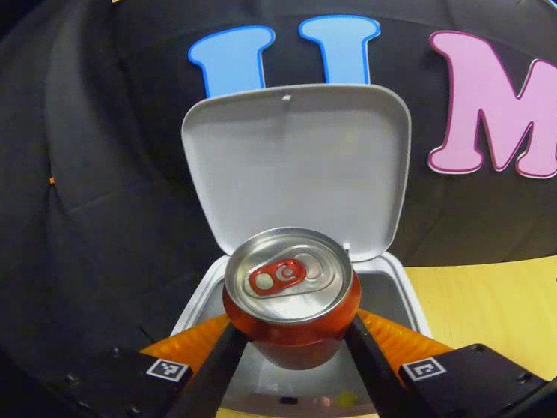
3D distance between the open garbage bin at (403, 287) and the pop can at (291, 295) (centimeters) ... 15.4
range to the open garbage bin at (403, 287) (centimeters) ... 19.5
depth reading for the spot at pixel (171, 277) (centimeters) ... 70.2
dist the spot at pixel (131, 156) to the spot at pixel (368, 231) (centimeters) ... 54.8
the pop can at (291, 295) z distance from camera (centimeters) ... 9.7
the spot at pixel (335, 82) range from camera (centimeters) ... 31.7
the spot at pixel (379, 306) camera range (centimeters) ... 23.4
